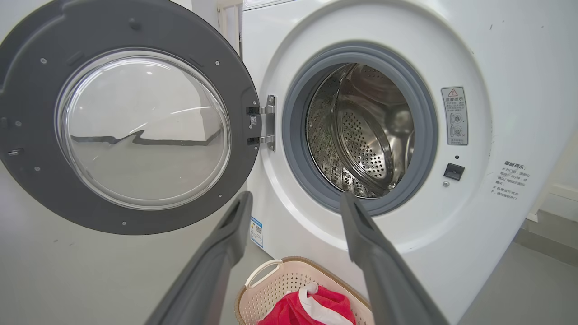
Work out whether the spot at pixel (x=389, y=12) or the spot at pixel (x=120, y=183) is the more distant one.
Looks like the spot at pixel (x=120, y=183).
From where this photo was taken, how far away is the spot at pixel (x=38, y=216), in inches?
The camera is 36.8 inches from the spot at pixel (x=38, y=216).
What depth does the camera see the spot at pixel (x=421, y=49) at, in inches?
12.3 inches or so.
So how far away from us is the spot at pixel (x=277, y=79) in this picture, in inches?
About 20.7 inches.
